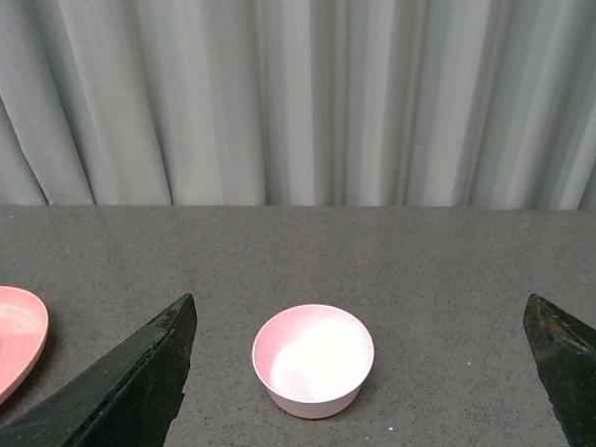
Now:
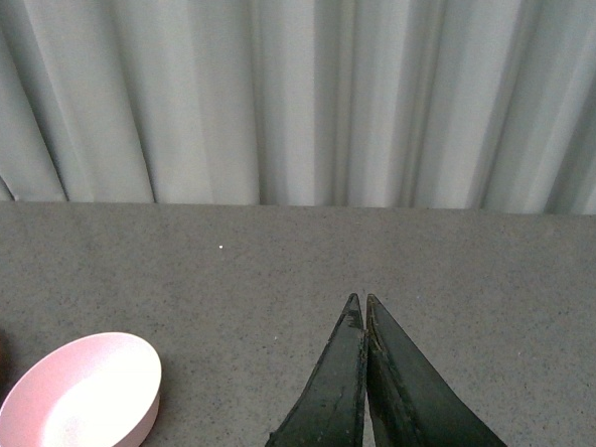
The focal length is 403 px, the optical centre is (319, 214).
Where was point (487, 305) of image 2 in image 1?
[465, 285]
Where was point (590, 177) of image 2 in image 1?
[563, 175]
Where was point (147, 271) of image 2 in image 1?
[167, 260]
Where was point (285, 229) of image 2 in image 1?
[288, 224]
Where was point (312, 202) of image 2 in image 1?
[313, 202]
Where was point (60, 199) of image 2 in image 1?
[89, 203]
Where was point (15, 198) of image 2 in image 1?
[50, 203]
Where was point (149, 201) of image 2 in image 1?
[167, 204]
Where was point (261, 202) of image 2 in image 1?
[267, 203]
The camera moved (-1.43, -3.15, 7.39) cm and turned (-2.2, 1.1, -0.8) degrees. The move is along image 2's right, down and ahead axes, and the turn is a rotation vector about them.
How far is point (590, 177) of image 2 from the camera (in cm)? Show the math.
In image 1: (563, 175)
Lens distortion: small
Corrected for the turn = (563, 175) rotated by (2.2, -1.1, 0.8) degrees = (554, 163)
Disparity in x = 554 - 590 = -36 px
Pixels from centre = 554 - 319 = 235 px
Depth = (focal length * move right - pixels from centre * move ahead) / disparity = (403 * (-1.43) - 235 * 7.39) / (-36) = (-576.29 - 1736.65) / (-36) = -2312.94 / (-36) = 64.2 cm
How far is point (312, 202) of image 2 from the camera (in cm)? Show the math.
In image 1: (313, 202)
Lens distortion: small
Corrected for the turn = (313, 202) rotated by (2.2, -1.1, 0.8) degrees = (306, 186)
Disparity in y = 186 - 202 = -16 px
Pixels from centre = 186 - 214 = -28 px
Depth = (focal length * move down - pixels from centre * move ahead) / disparity = (403 * (-3.15) - (-28) * 7.39) / (-16) = (-1269.45 - (-206.92)) / (-16) = -1062.53 / (-16) = 66.4 cm
